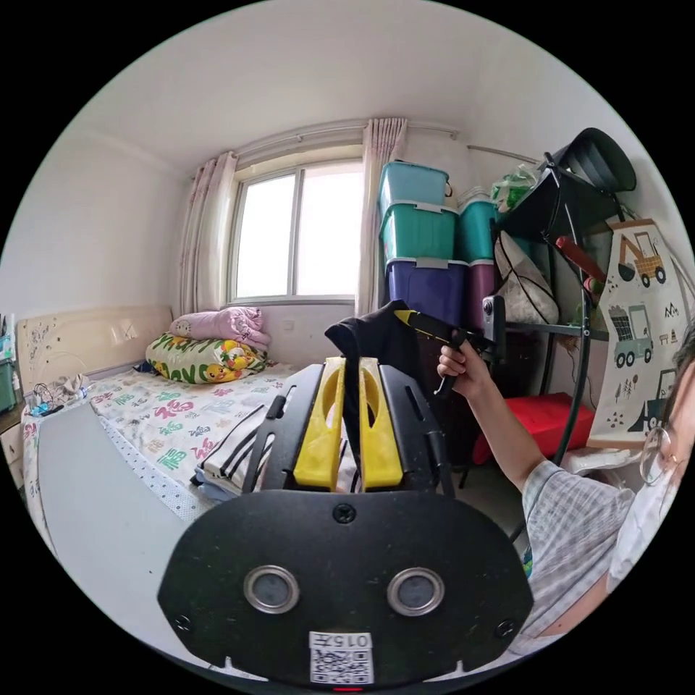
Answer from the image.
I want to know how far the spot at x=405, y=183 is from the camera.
Approx. 1.2 m.
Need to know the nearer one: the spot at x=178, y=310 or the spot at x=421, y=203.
The spot at x=421, y=203.
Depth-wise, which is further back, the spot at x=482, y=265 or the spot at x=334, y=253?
The spot at x=334, y=253.
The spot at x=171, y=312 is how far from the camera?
Approx. 2.6 m.
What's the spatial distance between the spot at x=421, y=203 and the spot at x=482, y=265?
Approx. 0.7 m.
